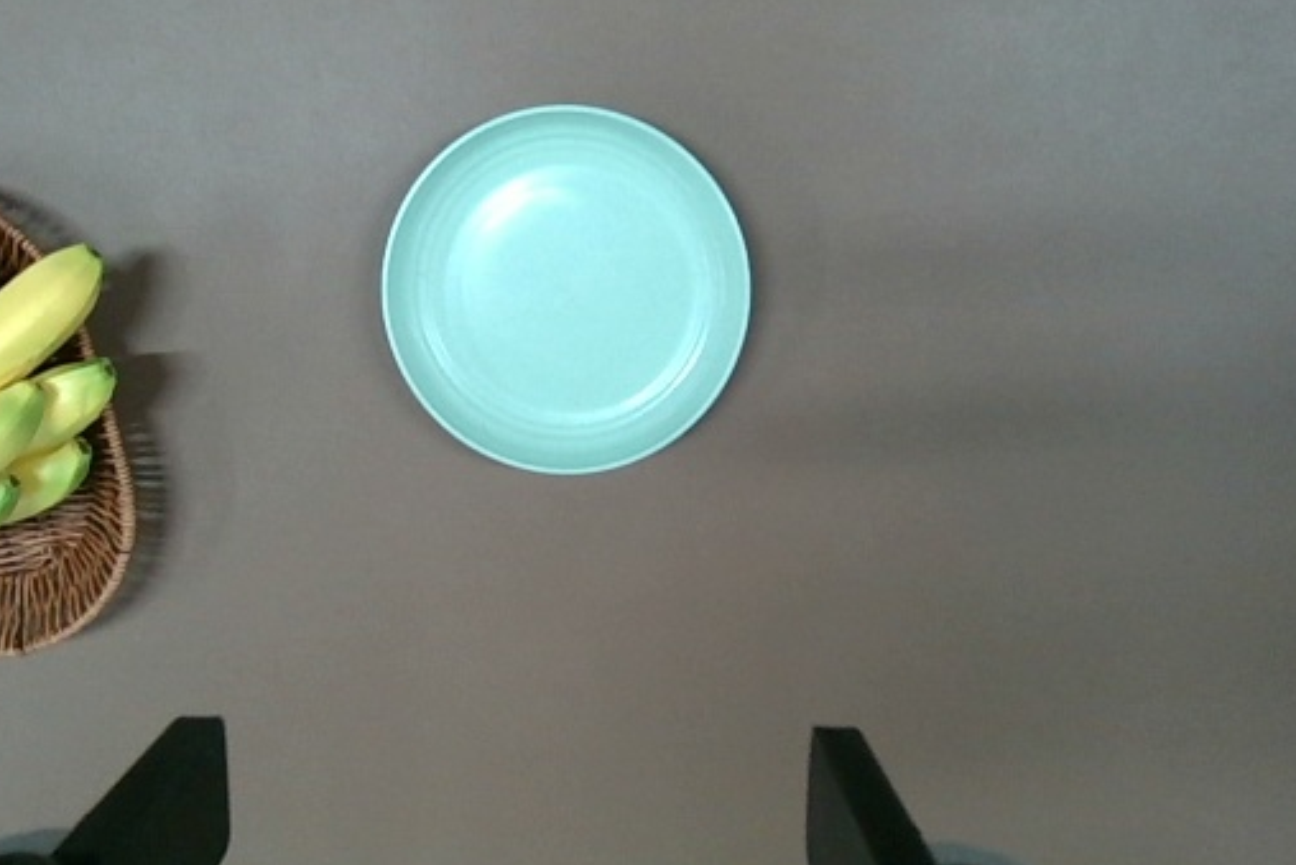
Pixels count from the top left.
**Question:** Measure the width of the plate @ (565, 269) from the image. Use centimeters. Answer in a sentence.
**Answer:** The plate @ (565, 269) has a width of 19.8cm.

